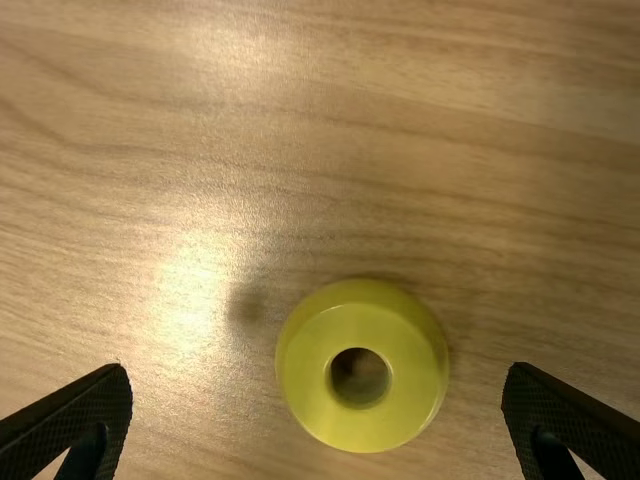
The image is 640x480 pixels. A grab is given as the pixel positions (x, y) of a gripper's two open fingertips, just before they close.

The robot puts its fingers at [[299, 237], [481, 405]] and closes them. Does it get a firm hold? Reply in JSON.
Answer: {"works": true}

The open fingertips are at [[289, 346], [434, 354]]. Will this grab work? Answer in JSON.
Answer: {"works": false, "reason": "too_narrow"}

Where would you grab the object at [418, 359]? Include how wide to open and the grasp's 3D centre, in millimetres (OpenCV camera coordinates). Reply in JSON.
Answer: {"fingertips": [[246, 340], [482, 361]], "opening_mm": 70, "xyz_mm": [14, 33, 116]}

